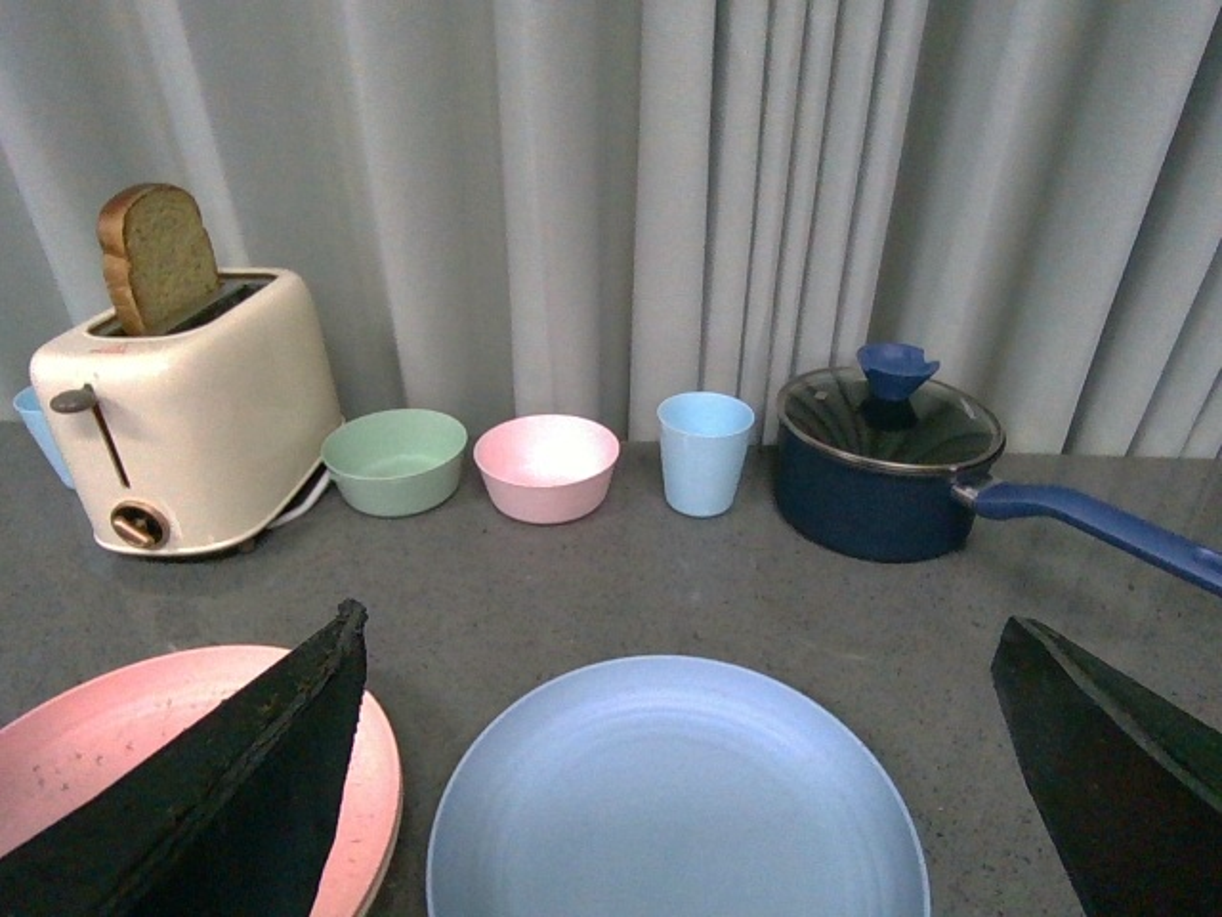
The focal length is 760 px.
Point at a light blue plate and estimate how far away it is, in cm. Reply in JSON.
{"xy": [678, 805], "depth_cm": 38.3}
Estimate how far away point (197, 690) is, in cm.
42.2
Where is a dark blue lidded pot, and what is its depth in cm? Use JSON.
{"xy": [888, 465], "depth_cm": 51.9}
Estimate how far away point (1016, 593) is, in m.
0.533
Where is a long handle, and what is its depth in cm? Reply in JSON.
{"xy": [1108, 530], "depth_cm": 44.9}
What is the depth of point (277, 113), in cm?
60.7
